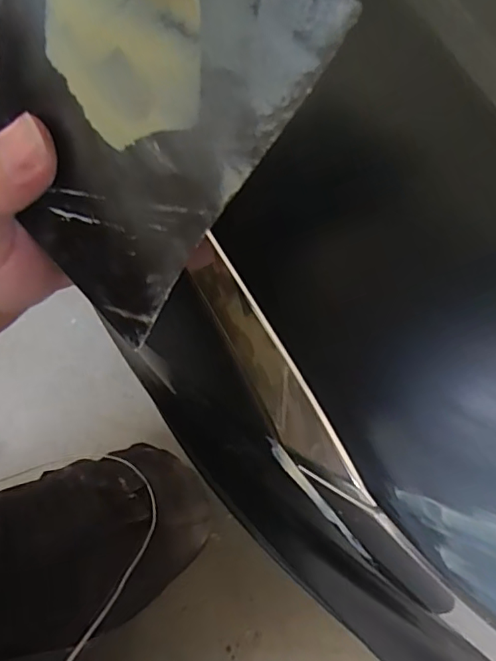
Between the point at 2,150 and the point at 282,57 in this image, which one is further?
the point at 2,150

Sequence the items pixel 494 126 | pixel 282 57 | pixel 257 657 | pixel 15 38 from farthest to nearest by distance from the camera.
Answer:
pixel 257 657, pixel 494 126, pixel 15 38, pixel 282 57

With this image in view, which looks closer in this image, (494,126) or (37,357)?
(494,126)

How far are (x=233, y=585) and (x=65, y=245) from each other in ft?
2.403

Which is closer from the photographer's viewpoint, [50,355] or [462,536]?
[462,536]

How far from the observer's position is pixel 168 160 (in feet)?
0.417

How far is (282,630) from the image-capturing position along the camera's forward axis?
0.768m

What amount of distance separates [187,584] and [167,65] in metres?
0.800

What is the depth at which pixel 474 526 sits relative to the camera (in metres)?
0.163

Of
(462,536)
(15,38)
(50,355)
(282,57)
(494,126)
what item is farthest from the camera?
(50,355)

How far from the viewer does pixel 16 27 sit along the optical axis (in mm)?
122

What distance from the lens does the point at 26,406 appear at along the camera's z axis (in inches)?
32.27

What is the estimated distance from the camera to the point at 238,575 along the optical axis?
789mm

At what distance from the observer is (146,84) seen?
116 millimetres

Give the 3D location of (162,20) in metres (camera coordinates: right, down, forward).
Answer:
(-0.018, -0.063, 0.104)

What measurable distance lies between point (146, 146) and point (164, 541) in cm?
61.4

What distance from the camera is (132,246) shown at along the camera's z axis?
0.503 feet

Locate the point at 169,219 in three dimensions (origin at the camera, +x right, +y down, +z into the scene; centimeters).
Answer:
(-2.1, -3.0, 14.0)

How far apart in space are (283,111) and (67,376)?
0.797m

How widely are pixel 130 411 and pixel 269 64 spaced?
75.8 centimetres

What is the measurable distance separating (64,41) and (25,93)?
0.080 feet

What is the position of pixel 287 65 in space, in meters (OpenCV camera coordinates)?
(0.007, -0.051, 0.102)

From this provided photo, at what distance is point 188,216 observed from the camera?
0.137 meters
